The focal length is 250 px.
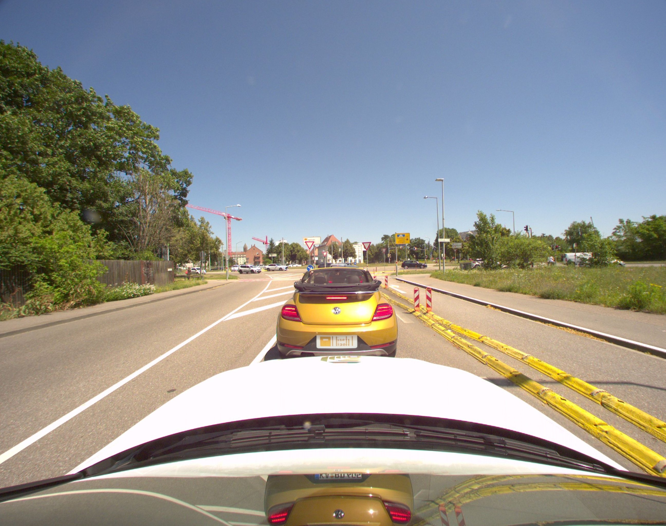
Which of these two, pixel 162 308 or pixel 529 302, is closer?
pixel 529 302

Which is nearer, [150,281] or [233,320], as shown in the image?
[233,320]

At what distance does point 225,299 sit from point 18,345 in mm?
6672

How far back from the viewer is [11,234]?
992cm

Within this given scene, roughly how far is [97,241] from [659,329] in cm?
2366

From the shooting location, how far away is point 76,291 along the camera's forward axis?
9.98 meters

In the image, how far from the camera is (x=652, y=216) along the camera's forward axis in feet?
138

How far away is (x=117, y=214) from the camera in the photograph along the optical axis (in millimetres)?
15954

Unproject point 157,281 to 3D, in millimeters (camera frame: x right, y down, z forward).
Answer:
(-12029, 1311, 16685)

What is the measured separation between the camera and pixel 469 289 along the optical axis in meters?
11.7

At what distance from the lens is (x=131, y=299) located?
501 inches

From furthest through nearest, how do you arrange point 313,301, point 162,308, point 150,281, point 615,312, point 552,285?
point 150,281
point 162,308
point 552,285
point 615,312
point 313,301

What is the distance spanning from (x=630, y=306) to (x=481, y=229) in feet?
61.3

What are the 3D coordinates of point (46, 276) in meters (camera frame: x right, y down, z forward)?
(-11.29, 0.59, 9.65)

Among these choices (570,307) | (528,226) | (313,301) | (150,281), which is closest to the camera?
(313,301)

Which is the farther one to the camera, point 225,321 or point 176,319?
point 176,319

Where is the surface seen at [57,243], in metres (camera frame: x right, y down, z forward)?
(-11.09, -0.70, 9.86)

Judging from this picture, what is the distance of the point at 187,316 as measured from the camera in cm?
802

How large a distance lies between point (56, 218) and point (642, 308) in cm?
2330

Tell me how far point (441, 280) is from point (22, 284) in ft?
66.4

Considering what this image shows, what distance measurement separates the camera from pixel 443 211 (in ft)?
68.0

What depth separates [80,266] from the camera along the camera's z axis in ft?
33.8

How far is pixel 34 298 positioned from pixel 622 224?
76301mm
